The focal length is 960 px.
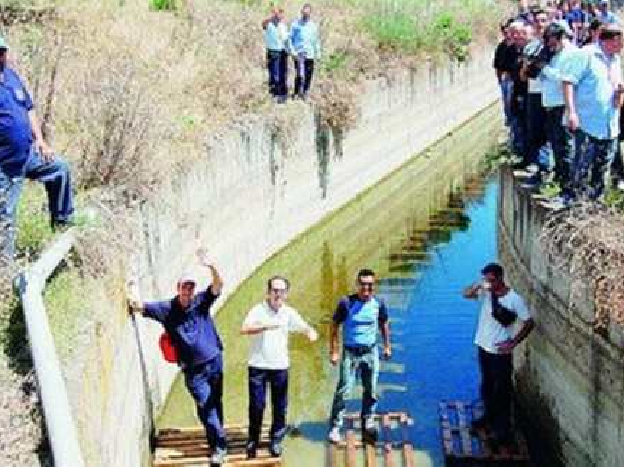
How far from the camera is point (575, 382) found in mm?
9196

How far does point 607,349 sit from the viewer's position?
8.49 meters

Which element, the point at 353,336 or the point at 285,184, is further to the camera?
the point at 285,184

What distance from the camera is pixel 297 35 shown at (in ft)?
54.8

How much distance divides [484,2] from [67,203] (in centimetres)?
2841

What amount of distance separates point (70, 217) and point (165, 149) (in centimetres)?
437

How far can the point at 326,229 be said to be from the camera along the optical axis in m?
18.5

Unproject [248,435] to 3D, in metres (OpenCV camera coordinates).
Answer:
(-0.64, 2.05, 9.75)

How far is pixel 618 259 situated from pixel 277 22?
9730 mm

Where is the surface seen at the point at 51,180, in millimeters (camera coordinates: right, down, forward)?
(-2146, -441, 7957)

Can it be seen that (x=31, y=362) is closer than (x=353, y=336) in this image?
Yes

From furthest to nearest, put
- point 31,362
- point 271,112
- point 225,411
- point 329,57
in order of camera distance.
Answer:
point 329,57
point 271,112
point 225,411
point 31,362

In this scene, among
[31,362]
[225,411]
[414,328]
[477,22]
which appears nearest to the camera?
[31,362]

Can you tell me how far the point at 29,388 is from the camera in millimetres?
5825

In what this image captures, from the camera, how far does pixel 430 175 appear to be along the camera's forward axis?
77.8 feet

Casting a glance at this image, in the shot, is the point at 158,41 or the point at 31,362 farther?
the point at 158,41

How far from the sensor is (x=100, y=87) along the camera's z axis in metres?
11.7

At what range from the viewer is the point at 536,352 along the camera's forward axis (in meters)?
10.4

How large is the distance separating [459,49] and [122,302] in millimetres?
20881

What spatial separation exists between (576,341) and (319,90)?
10.5 metres

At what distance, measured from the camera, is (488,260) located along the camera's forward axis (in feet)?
55.4

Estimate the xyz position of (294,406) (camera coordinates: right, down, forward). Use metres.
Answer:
(-0.20, 2.03, 11.25)

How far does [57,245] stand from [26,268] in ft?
1.87
